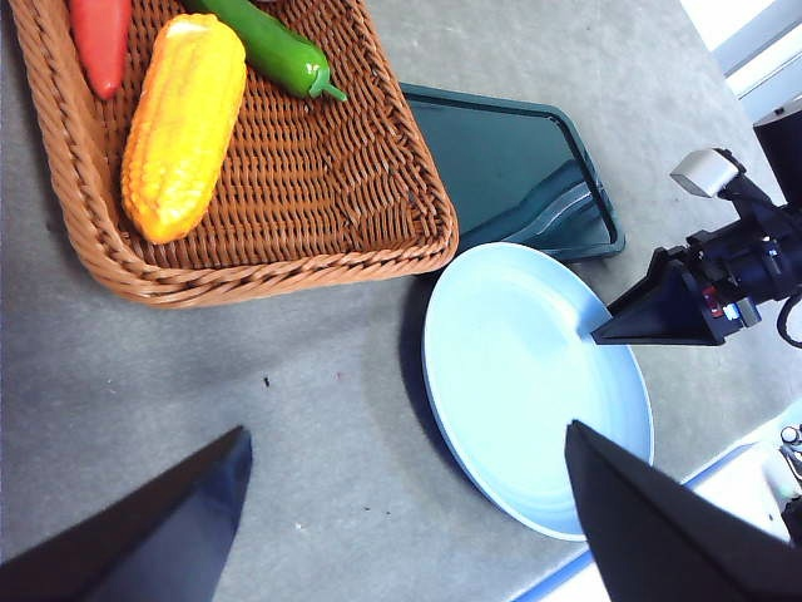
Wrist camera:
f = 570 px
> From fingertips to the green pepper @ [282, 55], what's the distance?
About 291 millimetres straight-line.
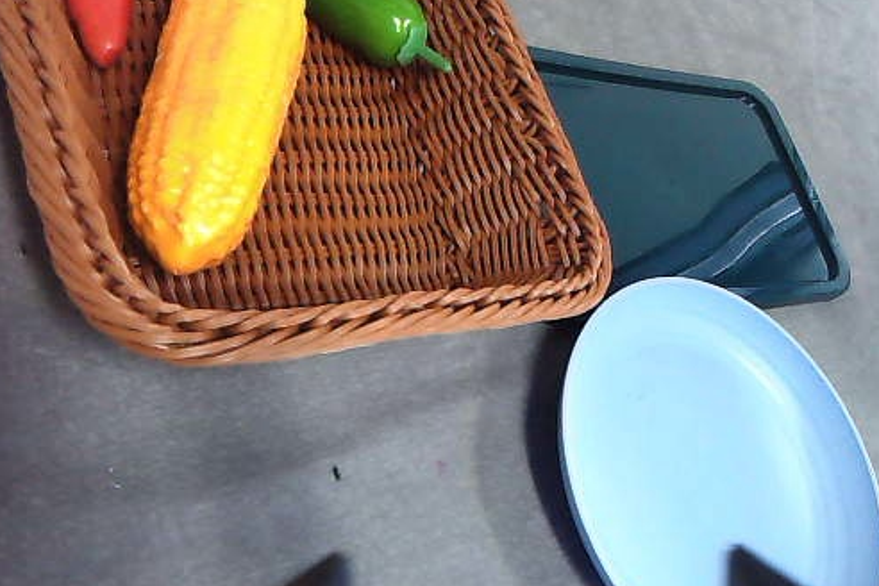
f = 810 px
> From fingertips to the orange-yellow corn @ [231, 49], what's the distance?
About 224 millimetres straight-line.
